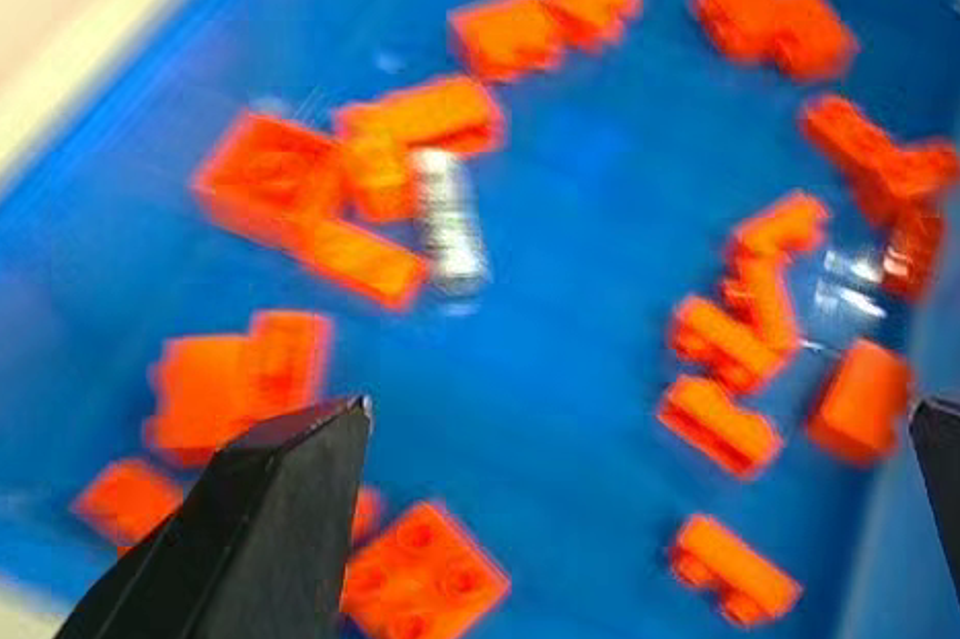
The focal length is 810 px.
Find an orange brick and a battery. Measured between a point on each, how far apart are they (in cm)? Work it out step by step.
Orange brick: at (708, 557), depth ~ 19.9 cm
Battery: at (447, 208), depth ~ 23.4 cm
Gap in the image plane ~ 11.6 cm
Depth gap = 23.4 - 19.9 = 3.5 cm
Distance = sqrt(gap in the image plane**2 + depth gap**2) = sqrt(11.6**2 + 3.5**2) = 12.1 cm
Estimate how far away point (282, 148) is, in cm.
22.9
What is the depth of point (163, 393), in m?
0.20
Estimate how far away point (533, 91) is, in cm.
27.2
